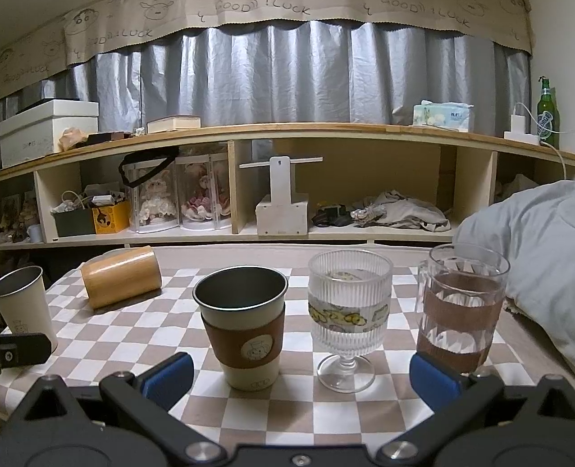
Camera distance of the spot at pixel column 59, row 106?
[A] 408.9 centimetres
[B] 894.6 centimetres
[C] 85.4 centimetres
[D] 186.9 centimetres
[C] 85.4 centimetres
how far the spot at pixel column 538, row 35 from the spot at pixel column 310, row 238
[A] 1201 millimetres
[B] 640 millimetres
[A] 1201 millimetres
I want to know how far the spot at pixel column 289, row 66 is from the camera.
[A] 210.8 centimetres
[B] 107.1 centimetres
[B] 107.1 centimetres
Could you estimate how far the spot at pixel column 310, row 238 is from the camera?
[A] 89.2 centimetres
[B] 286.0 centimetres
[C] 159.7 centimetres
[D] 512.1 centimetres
[A] 89.2 centimetres
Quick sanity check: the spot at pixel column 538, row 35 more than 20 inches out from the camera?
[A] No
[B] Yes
[B] Yes
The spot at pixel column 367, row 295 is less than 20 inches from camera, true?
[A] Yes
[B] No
[A] Yes
